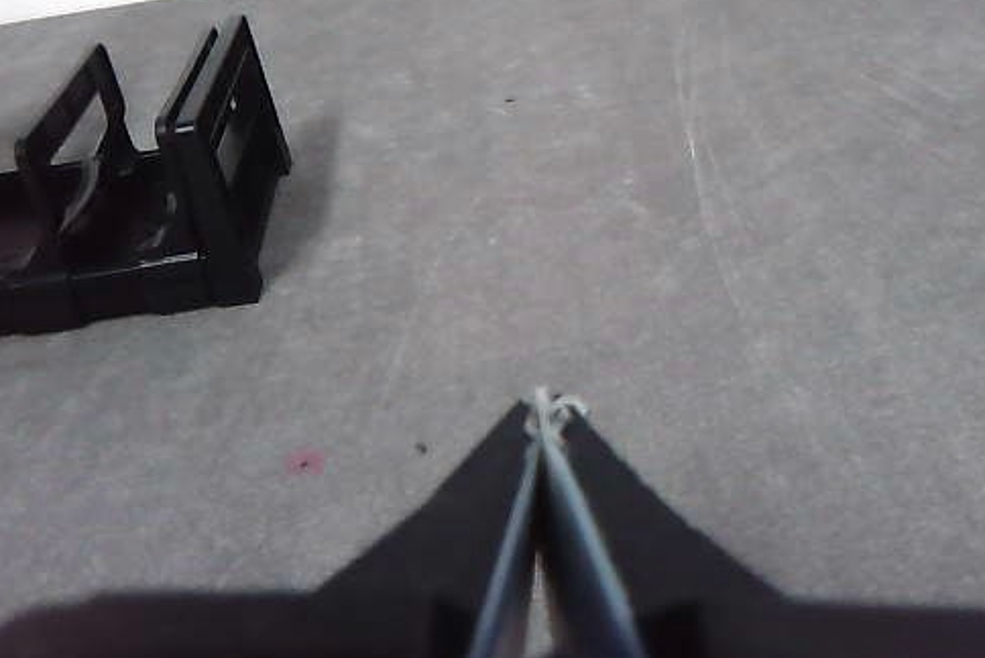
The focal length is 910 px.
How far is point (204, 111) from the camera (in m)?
0.341
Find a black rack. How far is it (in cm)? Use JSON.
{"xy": [49, 245], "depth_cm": 35.8}
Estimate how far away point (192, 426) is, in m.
0.309
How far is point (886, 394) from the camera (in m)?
0.287
